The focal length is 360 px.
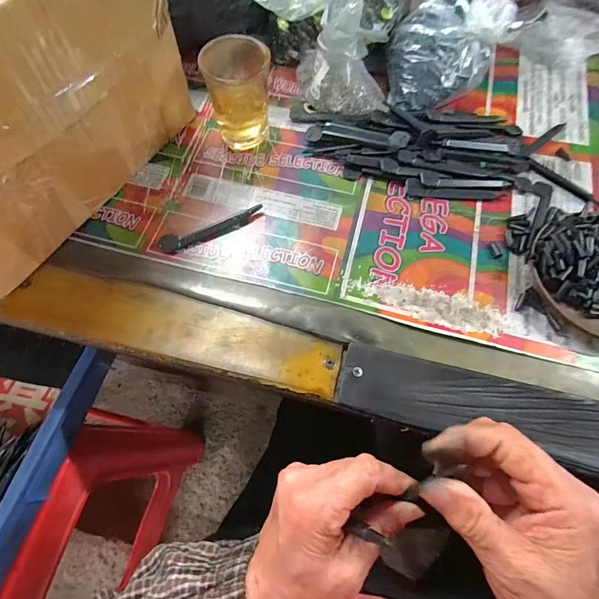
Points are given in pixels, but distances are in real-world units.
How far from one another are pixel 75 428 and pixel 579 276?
0.514m

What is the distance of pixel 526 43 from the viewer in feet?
1.468

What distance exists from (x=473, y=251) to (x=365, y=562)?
0.856ft

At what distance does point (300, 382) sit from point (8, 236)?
0.813ft

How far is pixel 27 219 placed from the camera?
0.265m

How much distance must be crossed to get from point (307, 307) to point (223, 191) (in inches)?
5.96

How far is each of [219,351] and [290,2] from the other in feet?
1.076

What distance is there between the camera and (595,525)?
0.176 m

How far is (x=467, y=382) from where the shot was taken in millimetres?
276

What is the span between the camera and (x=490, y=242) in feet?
1.113

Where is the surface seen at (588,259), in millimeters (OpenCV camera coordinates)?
(232, -32, 308)

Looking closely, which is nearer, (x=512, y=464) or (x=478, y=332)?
(x=512, y=464)

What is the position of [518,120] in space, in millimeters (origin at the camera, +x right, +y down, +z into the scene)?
(235, -193, 412)

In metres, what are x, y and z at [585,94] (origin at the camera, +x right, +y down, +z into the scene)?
(0.317, -0.228, 0.431)

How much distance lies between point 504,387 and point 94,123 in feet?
1.196

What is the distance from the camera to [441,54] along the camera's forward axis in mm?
383

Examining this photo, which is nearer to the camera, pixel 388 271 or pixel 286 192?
pixel 388 271

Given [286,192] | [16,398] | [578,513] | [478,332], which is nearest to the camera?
[578,513]

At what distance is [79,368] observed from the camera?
36.9cm

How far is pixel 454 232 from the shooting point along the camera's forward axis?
1.132 ft

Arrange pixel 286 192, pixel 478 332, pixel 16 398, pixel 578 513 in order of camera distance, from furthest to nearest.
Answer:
pixel 16 398, pixel 286 192, pixel 478 332, pixel 578 513

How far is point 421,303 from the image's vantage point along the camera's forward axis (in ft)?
1.019

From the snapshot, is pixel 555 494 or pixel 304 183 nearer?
pixel 555 494
